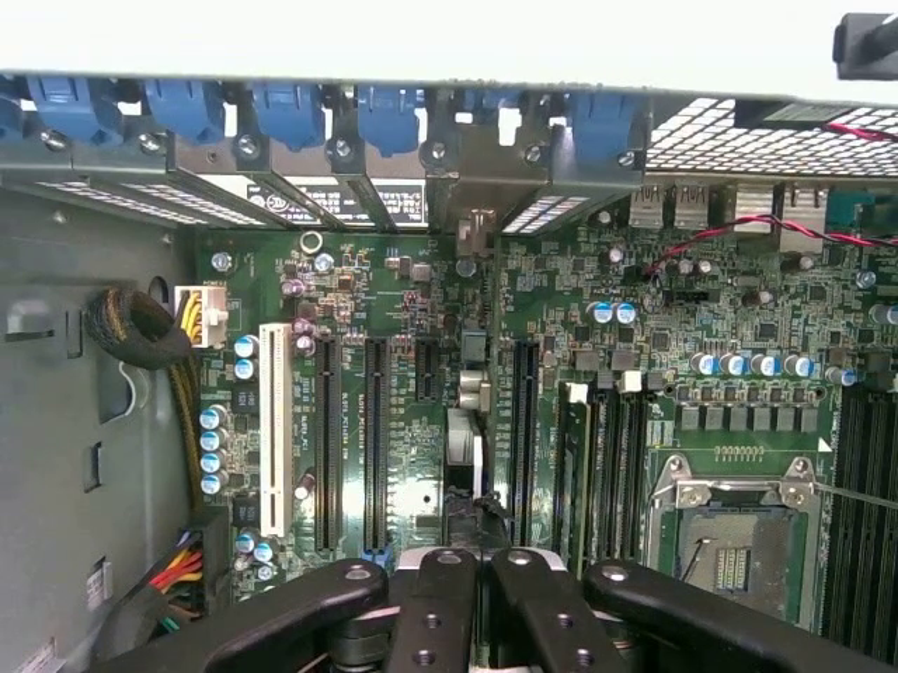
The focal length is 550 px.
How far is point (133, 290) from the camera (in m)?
0.181
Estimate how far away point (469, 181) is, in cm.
12.1
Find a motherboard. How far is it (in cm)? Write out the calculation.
Location: (637, 396)
Edges: (204, 386), (843, 420)
Size in pixels = √((843 − 204)² + (420 − 386)²) = 640 px
Actual size ≈ 27.4 cm
Depth = focal length × actual size ÷ size in pixels = 550 × 27.4 ÷ 640 = 23.5 cm
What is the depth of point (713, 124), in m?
0.138
